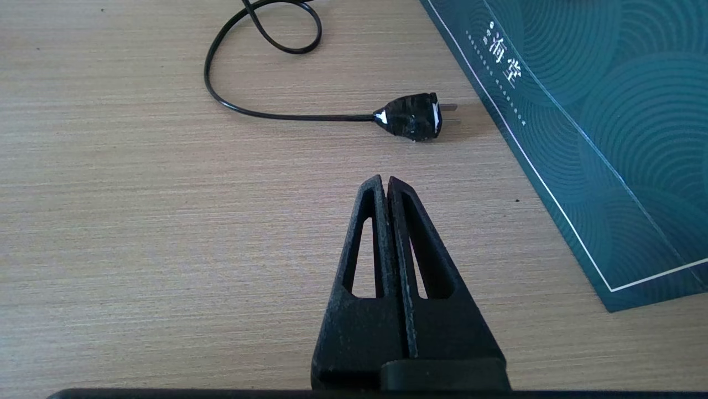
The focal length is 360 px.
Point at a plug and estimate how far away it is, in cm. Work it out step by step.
Position in the image: (409, 117)
Edges: (412, 95), (420, 140)
Size in pixels = √((420 - 412)² + (140 - 95)²) = 46 px
Real size ≈ 2.9 cm
Depth = focal length × real size / size in pixels = 360 × 2.9 / 46 = 22.7 cm
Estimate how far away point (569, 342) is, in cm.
19.8
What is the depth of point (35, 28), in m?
0.270
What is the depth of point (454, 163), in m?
0.240
